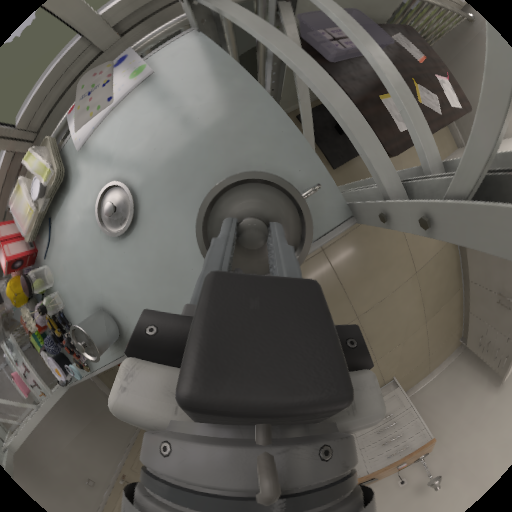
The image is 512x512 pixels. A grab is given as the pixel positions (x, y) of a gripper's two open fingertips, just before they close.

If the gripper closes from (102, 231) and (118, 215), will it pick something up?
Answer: No

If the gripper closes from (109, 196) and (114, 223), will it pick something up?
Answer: Yes

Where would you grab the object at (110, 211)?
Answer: [[114, 195], [114, 222]]

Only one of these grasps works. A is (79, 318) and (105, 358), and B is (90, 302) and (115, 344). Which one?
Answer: A

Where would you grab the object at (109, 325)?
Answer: [[75, 321], [103, 358]]

